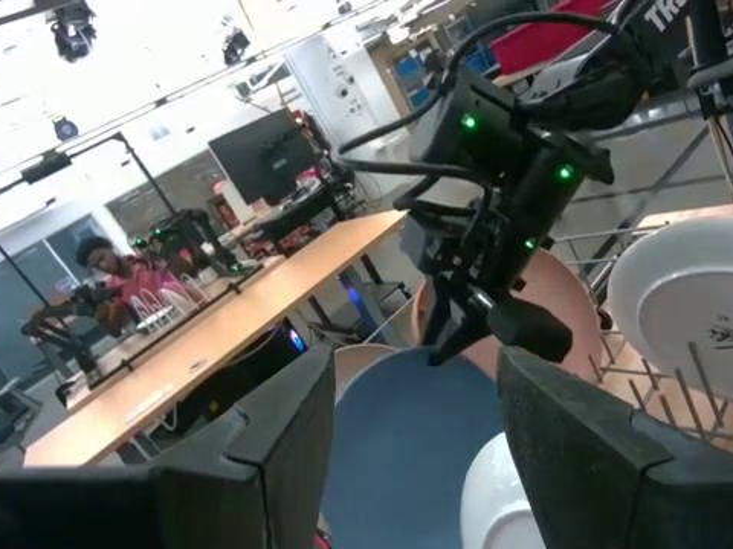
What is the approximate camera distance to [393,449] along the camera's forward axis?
0.452 m

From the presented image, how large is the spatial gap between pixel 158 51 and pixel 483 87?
461.8 centimetres

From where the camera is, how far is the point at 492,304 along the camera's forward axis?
364 millimetres

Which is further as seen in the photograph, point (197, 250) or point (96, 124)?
point (96, 124)

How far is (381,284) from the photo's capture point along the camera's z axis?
348.3 cm

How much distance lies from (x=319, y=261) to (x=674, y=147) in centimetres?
257.3

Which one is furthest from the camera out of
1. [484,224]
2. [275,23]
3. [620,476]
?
[275,23]

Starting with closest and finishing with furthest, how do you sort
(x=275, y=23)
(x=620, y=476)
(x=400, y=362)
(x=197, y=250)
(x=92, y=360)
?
(x=620, y=476) < (x=400, y=362) < (x=92, y=360) < (x=197, y=250) < (x=275, y=23)

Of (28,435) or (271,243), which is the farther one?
(28,435)

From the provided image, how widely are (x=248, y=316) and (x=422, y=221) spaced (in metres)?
1.760

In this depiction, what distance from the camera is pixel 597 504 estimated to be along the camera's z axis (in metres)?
0.068

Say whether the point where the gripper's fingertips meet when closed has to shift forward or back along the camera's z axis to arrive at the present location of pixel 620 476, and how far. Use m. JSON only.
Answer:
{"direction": "back", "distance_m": 0.047}

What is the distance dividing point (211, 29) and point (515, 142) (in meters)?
4.838

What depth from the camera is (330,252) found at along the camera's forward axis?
2299mm

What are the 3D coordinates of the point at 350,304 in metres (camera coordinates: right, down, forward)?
(-0.108, 0.204, 3.396)

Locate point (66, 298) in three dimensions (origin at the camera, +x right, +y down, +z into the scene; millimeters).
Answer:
(-1686, 133, 2781)

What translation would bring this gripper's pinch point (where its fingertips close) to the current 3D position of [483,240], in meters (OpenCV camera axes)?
(0.075, -0.045, 0.254)

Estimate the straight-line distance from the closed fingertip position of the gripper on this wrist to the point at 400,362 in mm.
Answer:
363

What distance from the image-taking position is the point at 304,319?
3390 millimetres

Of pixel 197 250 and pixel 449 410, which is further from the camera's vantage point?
pixel 197 250

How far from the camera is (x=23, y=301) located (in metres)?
4.023

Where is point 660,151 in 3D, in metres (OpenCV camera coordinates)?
(1.967, -0.822, 3.265)

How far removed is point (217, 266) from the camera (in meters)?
2.934

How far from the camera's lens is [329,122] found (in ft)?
17.120

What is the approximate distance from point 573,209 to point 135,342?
272.4cm

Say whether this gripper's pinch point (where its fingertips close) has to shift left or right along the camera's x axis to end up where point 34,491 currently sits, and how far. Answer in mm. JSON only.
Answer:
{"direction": "left", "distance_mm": 35}

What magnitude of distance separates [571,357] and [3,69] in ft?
14.731
